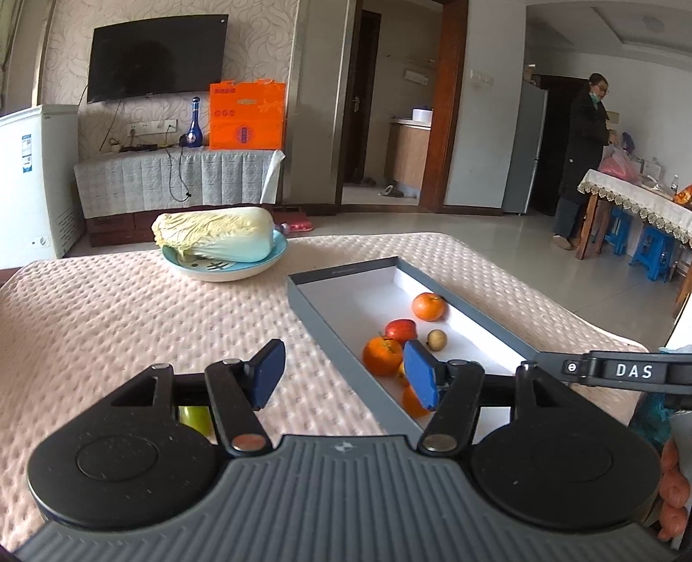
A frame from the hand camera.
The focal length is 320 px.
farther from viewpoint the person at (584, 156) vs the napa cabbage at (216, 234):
The person
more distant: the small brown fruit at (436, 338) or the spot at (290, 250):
The spot at (290, 250)
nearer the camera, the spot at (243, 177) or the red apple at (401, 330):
The red apple at (401, 330)
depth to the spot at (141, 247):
155.5cm
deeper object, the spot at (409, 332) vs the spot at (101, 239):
The spot at (101, 239)
